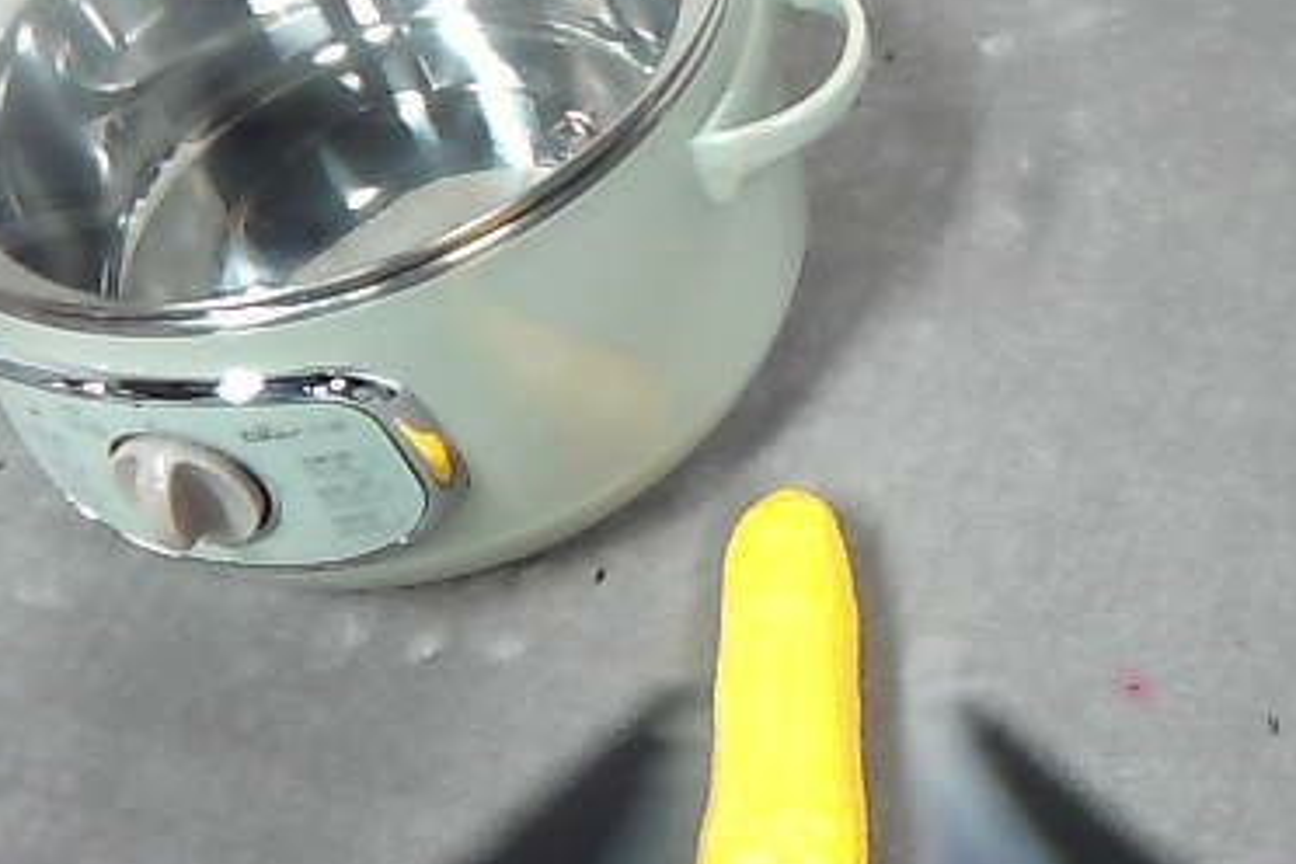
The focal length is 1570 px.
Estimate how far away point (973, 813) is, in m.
0.12
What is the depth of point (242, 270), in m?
0.51
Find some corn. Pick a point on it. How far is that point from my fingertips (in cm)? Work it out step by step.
Where the fingertips would meet: pixel (831, 715), depth ≈ 13.4 cm
Corn: pixel (789, 726), depth ≈ 39.0 cm
Ahead = object depth − fingertip depth = 39.0 − 13.4 = 25.6 cm
Right of the fingertips ≈ -1.1 cm
Down from the fingertips ≈ 5.2 cm
Straight-line distance = √(ahead² + right² + down²) = √(25.6² + (-1.1)² + 5.2²) = 26.1 cm
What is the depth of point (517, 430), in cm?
40.8
